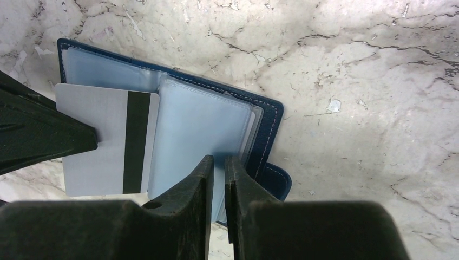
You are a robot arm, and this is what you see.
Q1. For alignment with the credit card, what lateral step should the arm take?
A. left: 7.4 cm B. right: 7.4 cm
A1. A.

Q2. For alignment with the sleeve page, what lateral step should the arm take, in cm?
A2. left: 1.6 cm

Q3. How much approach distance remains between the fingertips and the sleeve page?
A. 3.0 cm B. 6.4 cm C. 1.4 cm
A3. C.

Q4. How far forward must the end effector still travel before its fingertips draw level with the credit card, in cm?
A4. 0.8 cm

